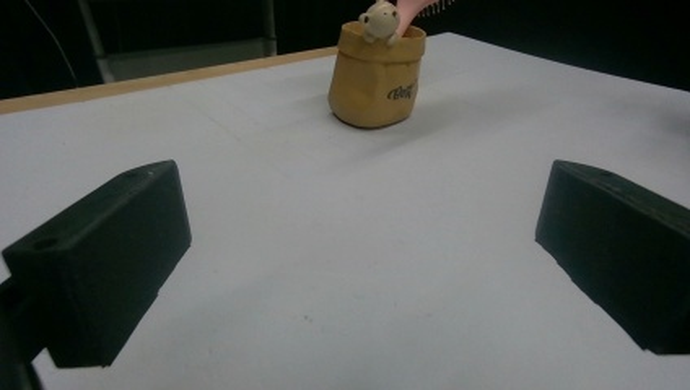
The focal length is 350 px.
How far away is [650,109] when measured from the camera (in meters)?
0.418

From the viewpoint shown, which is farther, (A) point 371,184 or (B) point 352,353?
(A) point 371,184

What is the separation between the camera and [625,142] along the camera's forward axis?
1.111 feet

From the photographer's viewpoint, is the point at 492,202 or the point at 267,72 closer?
the point at 492,202

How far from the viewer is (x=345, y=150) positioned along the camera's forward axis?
0.290 m

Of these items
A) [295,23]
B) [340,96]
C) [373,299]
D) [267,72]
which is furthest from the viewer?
[295,23]

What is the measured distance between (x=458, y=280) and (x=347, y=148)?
0.147 metres

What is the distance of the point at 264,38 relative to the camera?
179.8 centimetres

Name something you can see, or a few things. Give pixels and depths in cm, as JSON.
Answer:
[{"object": "cup", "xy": [375, 77], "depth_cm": 29.5}]

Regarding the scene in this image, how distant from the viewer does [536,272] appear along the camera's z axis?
0.637 ft

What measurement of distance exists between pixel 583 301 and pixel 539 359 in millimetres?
49

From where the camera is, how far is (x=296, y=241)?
20.2 centimetres

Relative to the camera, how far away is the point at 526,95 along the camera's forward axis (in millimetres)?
427

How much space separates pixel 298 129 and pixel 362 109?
59 millimetres

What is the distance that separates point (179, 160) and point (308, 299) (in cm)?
15.9

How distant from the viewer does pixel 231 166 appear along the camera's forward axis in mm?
260

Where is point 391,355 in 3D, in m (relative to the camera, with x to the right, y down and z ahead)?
(0.020, 0.068, 0.150)

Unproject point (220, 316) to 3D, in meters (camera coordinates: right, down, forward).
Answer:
(-0.057, 0.055, 0.160)
